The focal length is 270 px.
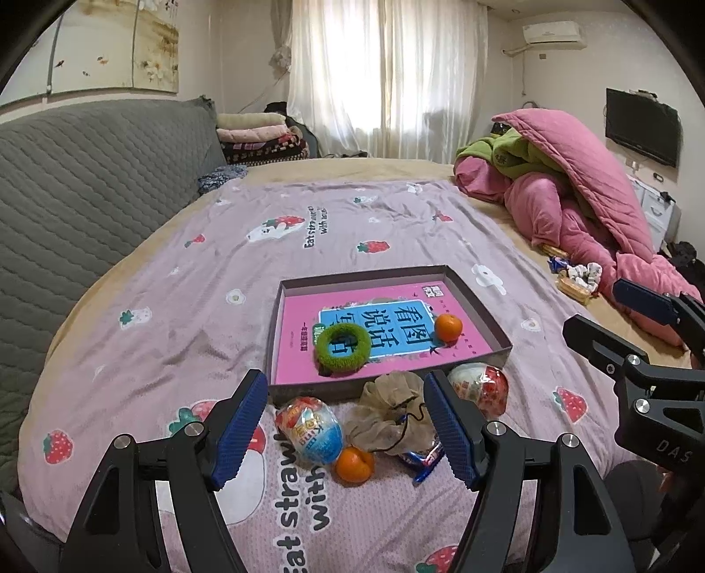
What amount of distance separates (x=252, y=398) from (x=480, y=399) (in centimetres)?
23.9

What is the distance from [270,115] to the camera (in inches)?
61.64

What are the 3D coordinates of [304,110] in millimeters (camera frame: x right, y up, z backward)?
(-432, 1895, -2181)

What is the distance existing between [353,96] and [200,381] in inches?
112.80

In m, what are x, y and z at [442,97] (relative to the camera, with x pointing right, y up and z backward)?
(1.024, 2.232, -2.219)

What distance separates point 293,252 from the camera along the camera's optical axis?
583 millimetres

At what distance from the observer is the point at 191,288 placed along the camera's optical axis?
0.470 m

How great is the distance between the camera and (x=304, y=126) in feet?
7.093

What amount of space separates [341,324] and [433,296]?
0.177m

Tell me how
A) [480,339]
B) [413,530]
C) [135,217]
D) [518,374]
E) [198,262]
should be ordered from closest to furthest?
[413,530]
[518,374]
[480,339]
[198,262]
[135,217]

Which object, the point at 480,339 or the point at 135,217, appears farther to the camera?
the point at 135,217

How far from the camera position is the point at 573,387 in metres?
0.277

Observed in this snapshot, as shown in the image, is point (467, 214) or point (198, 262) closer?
point (198, 262)

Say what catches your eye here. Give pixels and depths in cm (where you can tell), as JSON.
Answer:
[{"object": "red-wrapped egg", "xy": [480, 389], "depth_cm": 24.8}, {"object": "blue candy", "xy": [423, 461], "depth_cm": 21.8}, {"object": "grey padded headboard", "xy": [87, 184]}, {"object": "mesh pouch", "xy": [392, 415]}, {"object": "shallow grey tray", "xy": [484, 317], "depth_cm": 36.9}, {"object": "green fuzzy ring", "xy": [342, 347]}]

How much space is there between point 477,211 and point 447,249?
1.113 ft

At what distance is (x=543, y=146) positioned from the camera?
0.543 meters

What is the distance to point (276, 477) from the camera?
0.222 metres

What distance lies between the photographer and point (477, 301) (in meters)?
0.387
